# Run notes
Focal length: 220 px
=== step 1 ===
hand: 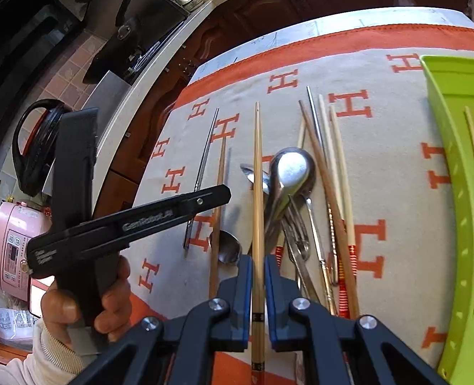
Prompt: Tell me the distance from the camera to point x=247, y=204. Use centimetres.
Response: 22.6 cm

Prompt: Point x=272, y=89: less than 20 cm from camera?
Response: no

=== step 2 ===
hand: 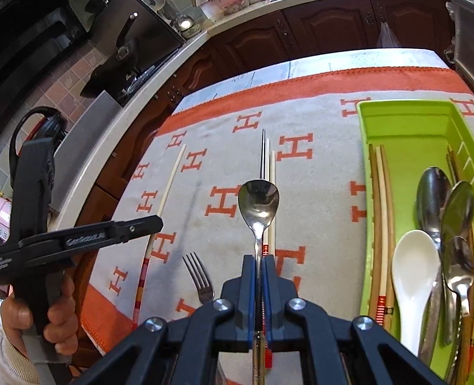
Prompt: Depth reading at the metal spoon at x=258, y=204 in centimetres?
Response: 14.4 cm

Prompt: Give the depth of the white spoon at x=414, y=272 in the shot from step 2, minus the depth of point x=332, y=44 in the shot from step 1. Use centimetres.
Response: -14.0 cm

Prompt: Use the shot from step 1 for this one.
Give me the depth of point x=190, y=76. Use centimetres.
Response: 62.4 cm

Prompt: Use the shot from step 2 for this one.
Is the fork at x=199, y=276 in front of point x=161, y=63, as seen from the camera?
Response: yes

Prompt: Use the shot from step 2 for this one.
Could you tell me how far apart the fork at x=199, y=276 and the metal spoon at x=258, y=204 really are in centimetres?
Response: 13.2 cm

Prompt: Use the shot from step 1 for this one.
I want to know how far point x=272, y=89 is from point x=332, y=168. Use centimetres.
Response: 16.5 cm

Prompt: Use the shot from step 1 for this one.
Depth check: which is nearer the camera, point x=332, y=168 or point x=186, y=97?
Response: point x=332, y=168

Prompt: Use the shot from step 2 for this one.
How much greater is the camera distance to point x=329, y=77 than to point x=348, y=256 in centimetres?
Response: 15.0 cm

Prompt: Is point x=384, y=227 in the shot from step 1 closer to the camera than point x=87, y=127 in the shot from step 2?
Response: yes

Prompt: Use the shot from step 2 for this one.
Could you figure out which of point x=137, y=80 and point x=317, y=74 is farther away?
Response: point x=137, y=80

